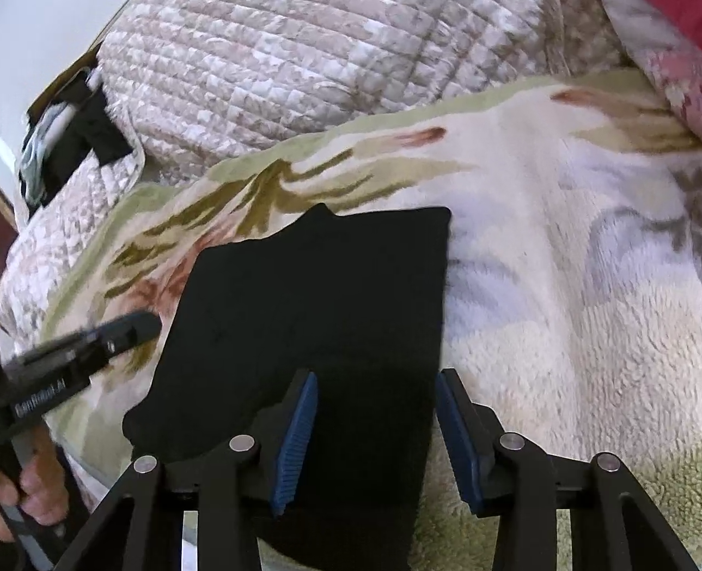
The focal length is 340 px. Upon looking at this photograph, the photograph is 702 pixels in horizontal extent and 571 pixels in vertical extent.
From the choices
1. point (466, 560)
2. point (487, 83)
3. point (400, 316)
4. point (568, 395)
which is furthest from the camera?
point (487, 83)

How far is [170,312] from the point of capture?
0.289 meters

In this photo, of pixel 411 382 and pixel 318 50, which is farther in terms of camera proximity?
pixel 318 50

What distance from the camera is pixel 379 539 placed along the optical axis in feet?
0.337

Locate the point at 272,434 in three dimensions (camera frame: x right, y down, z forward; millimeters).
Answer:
(-22, 40, 83)

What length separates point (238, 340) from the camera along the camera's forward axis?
0.183m

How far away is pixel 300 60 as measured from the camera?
0.405m

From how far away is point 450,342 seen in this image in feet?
0.513

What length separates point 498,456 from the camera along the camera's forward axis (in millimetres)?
69

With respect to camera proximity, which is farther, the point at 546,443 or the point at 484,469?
the point at 546,443

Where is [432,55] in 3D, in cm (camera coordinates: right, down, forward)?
(10.0, -30.1, 35.4)

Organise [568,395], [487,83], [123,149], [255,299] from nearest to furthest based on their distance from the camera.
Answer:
[568,395] < [255,299] < [487,83] < [123,149]

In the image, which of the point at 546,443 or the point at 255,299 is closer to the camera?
the point at 546,443

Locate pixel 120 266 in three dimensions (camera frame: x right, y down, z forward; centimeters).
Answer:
(-33.2, -2.8, 39.8)

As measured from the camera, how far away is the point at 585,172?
166mm

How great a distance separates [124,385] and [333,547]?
0.853 ft

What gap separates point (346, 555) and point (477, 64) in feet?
1.620

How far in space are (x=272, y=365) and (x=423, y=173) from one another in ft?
0.616

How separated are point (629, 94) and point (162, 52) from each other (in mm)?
721

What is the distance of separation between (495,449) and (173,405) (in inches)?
6.98

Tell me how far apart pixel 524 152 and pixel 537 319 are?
15.6cm

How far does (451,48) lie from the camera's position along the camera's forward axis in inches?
13.40

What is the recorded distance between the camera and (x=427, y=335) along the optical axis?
0.147 metres
